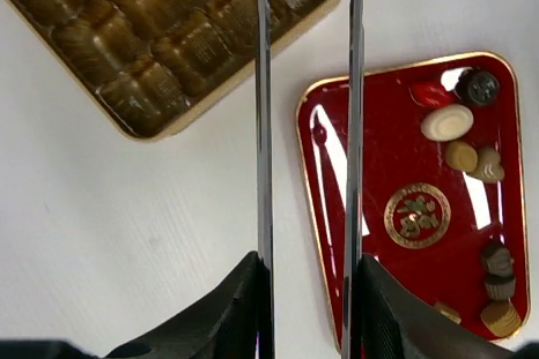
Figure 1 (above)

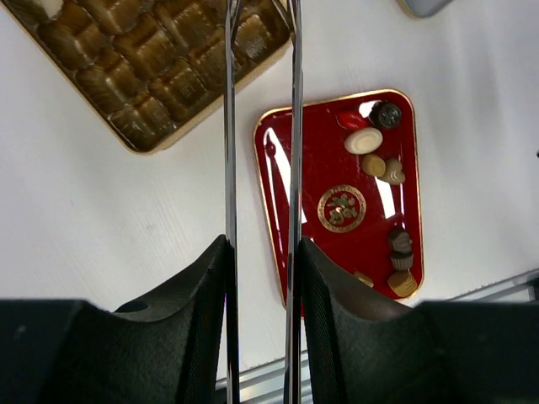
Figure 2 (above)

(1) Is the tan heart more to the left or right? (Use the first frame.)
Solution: Right.
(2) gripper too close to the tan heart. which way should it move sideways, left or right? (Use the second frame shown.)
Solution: Left.
